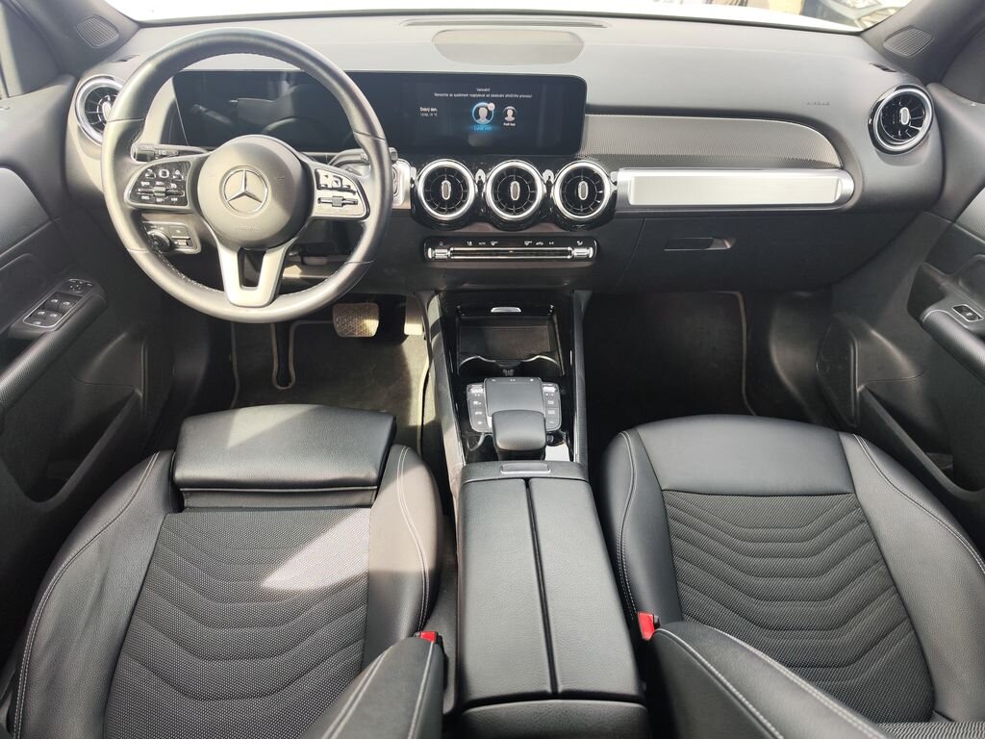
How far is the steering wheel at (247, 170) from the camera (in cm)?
88.5
